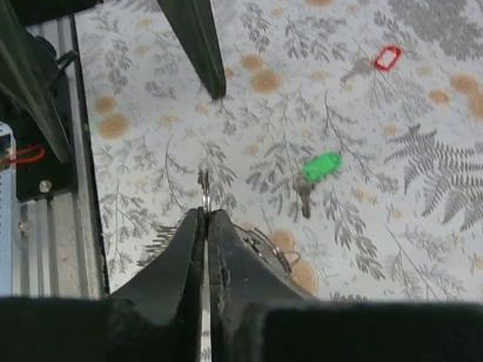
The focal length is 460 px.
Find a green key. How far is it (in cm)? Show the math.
Position in the image: (326, 163)
Edges: (304, 177), (340, 156)
Span in pixels = sqrt((340 - 304)^2 + (177 - 156)^2) = 42 px
Physical span: about 4.9 cm
Distance from the camera = focal length * physical span / span in pixels = 460 * 4.9 / 42 = 53.7 cm
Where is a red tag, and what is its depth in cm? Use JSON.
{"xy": [390, 54], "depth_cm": 59.5}
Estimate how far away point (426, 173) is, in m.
0.495
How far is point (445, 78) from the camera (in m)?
0.565
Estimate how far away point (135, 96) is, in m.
0.603
